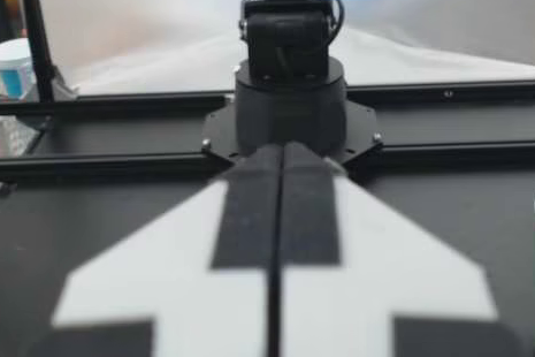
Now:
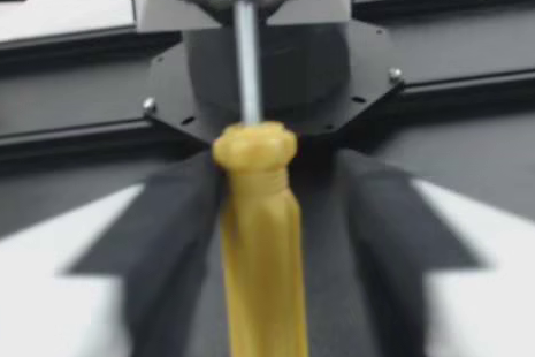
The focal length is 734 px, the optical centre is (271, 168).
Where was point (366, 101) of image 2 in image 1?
[355, 152]
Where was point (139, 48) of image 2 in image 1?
[195, 109]
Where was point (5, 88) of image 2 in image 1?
[94, 127]
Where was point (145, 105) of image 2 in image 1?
[203, 142]
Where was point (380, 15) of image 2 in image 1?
[371, 102]
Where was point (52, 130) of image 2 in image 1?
[135, 155]
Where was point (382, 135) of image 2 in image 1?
[365, 176]
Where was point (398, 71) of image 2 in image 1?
[379, 135]
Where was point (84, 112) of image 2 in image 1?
[154, 147]
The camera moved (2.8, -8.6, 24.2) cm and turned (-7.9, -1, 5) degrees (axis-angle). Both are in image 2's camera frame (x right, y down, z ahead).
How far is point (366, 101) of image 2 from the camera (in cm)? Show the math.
Same point in image 1: (355, 152)
Lens distortion: small
Without the rotation = (355, 152) rotated by (7.9, 1, -5) degrees = (363, 42)
Shift in y = 42 - 101 = -59 px
Pixels from centre = 42 - 168 = -126 px
Depth = (focal length × move down - pixels from centre × move ahead) / shift = (734 × (-8.6) - (-126) × 24.2) / (-59) = (-6312.4 - (-3049.2)) / (-59) = -3263.2 / (-59) = 55.3 cm
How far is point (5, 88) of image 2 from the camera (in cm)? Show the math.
Same point in image 1: (94, 127)
Lens distortion: small
Without the rotation = (94, 127) rotated by (7.9, 1, -5) degrees = (97, 40)
Shift in x = 97 - 5 = 92 px
Pixels from centre = 97 - 271 = -174 px
Depth = (focal length × move right - pixels from centre × move ahead) / shift = (734 × 2.8 - (-174) × 24.2) / 92 = (2055.2 - (-4210.8)) / 92 = 6266 / 92 = 68.1 cm
